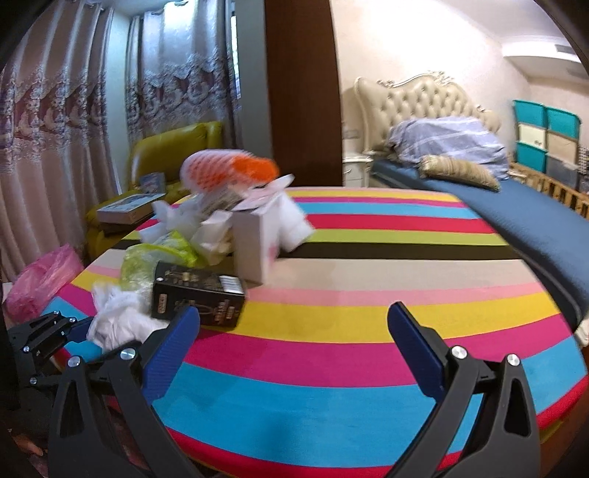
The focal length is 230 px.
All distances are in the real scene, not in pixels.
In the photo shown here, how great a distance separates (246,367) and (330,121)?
0.820m

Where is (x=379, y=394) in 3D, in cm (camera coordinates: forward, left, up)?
(12.6, -6.0, -10.7)

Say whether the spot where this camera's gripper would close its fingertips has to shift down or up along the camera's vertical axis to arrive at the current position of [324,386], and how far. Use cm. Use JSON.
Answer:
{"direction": "down", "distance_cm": 6.7}

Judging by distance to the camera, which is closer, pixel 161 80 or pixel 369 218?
pixel 369 218

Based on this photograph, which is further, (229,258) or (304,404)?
(229,258)

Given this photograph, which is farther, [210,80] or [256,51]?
[210,80]

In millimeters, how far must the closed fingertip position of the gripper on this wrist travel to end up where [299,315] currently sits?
82

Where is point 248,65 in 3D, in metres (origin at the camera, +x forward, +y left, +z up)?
(1.219, 0.320, 1.249)

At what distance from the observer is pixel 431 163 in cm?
114.1

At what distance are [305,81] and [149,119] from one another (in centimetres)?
165.9

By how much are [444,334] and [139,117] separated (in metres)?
2.347

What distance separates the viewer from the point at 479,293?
194 mm

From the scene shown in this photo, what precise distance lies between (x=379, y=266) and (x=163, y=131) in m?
1.888

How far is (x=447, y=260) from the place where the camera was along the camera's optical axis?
0.839 ft

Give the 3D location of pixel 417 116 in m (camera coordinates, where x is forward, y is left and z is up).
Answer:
(1.655, -1.153, 1.175)

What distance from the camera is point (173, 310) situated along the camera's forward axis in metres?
0.164

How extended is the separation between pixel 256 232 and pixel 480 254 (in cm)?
31.8

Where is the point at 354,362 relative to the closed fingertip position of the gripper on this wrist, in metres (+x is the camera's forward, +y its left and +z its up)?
(0.025, -0.046, -0.056)

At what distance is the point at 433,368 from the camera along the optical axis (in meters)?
0.062

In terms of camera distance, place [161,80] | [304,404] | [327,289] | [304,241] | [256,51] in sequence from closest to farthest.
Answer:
[304,404]
[327,289]
[304,241]
[256,51]
[161,80]

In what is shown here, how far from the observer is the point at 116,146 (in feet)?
4.227

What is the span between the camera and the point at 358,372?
14.6 cm

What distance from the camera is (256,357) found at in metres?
0.166

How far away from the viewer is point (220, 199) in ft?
0.806

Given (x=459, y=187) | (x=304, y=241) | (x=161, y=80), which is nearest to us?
(x=304, y=241)

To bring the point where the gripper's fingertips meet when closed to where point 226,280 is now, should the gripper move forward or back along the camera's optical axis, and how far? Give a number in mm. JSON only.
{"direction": "forward", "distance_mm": 62}

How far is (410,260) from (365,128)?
75.21 inches
